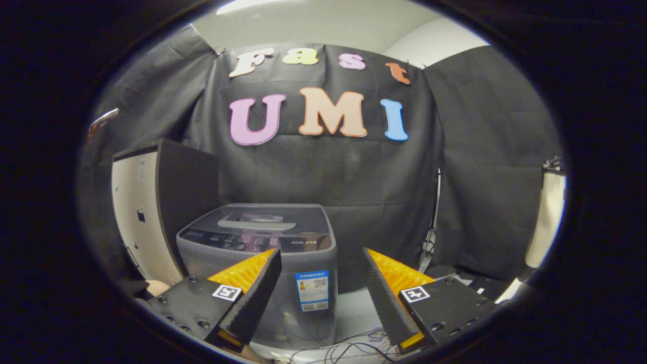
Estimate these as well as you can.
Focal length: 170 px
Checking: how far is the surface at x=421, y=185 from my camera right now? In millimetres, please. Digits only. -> 877
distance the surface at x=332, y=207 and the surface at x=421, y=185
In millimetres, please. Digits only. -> 556
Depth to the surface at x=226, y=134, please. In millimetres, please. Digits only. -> 691
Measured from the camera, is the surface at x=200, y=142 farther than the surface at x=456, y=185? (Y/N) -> N
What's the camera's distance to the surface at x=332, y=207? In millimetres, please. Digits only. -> 801
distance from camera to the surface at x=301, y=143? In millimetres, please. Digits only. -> 754
